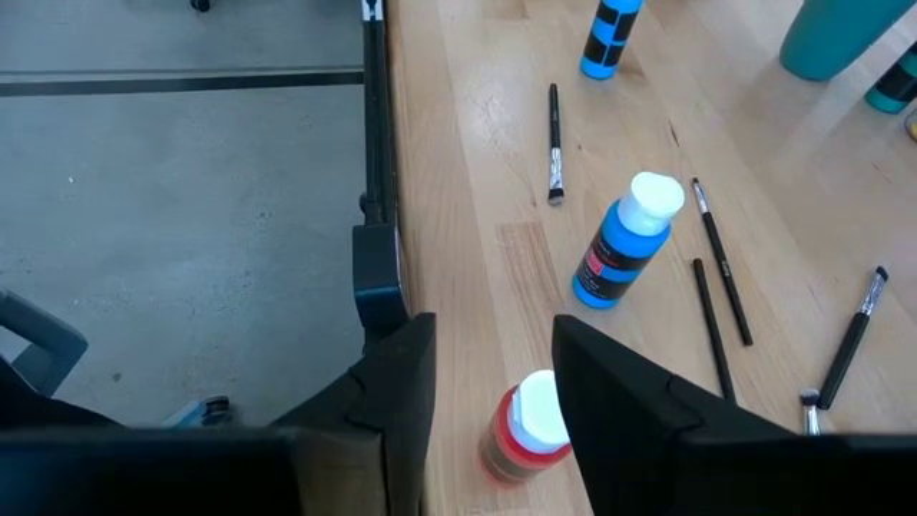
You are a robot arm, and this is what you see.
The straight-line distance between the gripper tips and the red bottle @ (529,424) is 70 mm.
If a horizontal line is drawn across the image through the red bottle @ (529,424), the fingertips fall above it.
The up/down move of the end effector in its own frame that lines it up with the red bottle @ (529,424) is 58 mm down.
